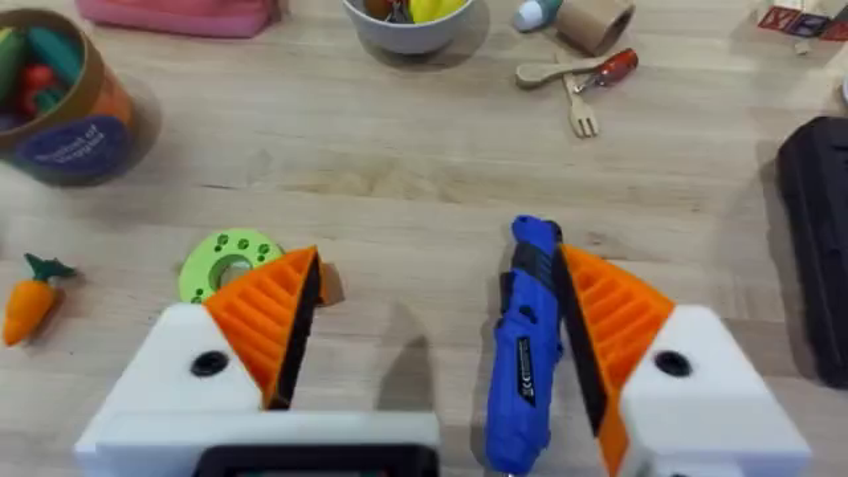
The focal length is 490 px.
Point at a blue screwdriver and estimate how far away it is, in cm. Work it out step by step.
Position in the image: (528, 345)
Endpoints: (496, 343), (562, 349)
Span in the image = √((562 − 496)² + (349 − 343)²) = 66 px
Real span ≈ 5.0 cm
Distance = focal length × real span ÷ span in the image = 490 × 5.0 ÷ 66 = 37.1 cm
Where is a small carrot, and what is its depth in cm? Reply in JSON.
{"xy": [33, 293], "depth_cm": 39.8}
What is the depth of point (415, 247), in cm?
44.0
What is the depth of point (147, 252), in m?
0.440
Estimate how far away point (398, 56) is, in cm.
52.9
